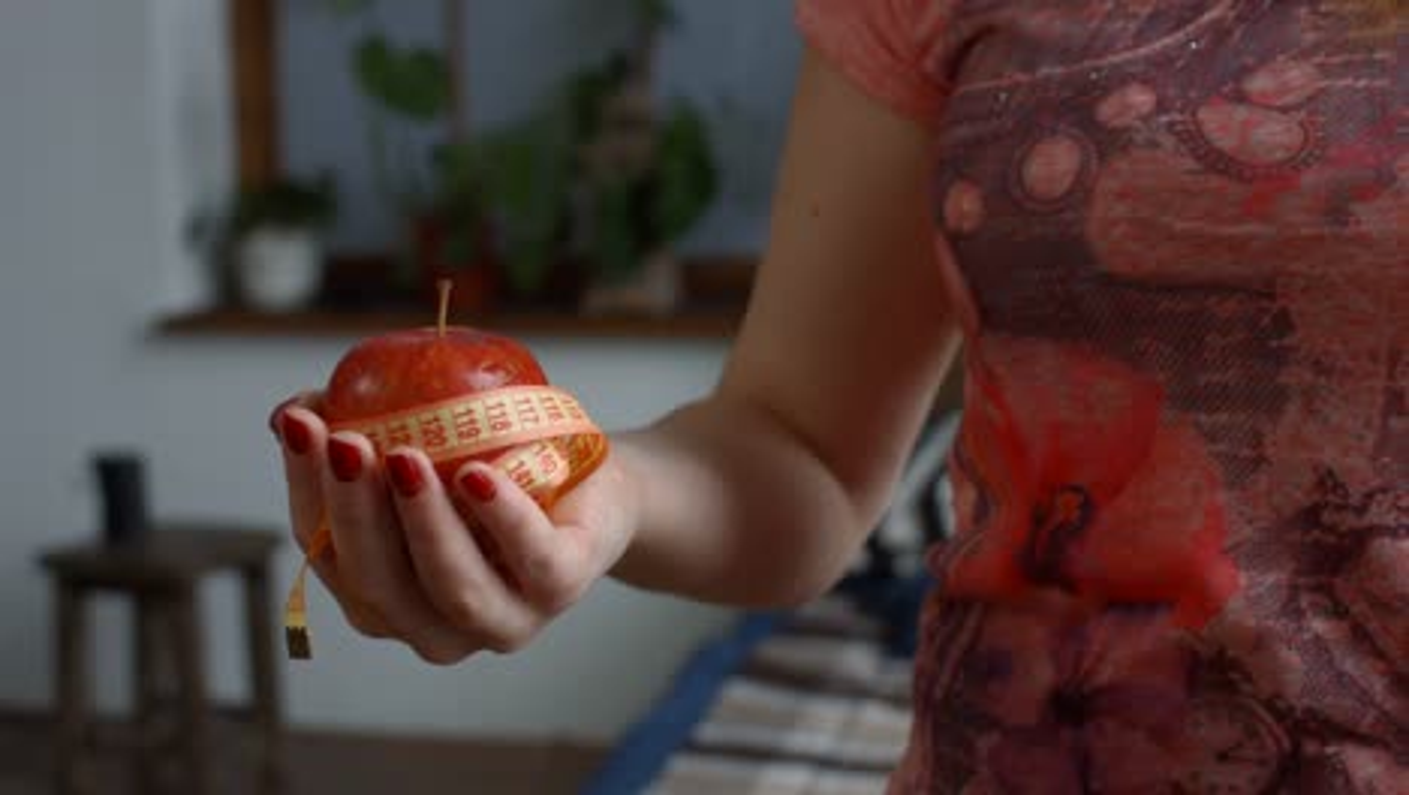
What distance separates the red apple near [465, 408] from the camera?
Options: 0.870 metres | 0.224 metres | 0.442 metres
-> 0.870 metres
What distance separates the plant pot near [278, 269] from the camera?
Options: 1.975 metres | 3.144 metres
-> 3.144 metres
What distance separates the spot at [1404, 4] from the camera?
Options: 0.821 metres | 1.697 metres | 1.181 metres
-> 0.821 metres
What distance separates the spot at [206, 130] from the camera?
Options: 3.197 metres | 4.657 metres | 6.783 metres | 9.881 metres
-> 3.197 metres
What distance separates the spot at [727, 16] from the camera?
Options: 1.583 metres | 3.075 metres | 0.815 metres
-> 3.075 metres
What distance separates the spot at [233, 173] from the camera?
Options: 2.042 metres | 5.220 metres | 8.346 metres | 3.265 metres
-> 3.265 metres
